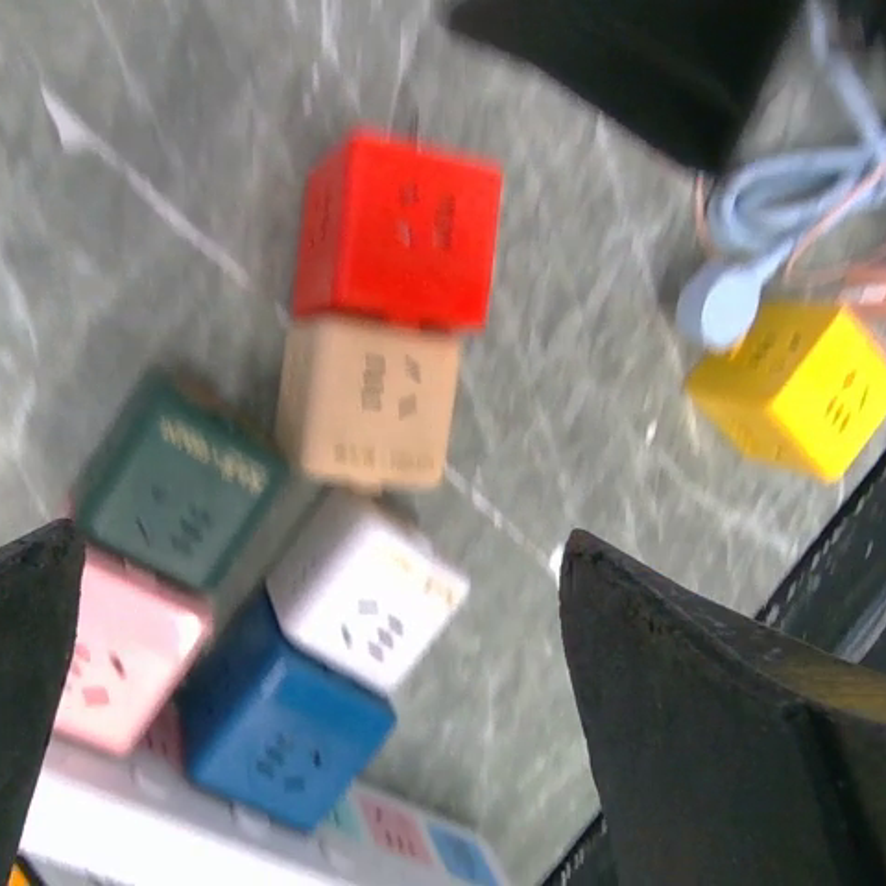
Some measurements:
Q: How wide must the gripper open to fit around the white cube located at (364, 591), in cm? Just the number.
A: 6.7
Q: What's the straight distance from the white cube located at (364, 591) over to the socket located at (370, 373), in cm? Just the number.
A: 8.1
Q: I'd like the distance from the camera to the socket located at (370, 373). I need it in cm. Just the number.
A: 28.4
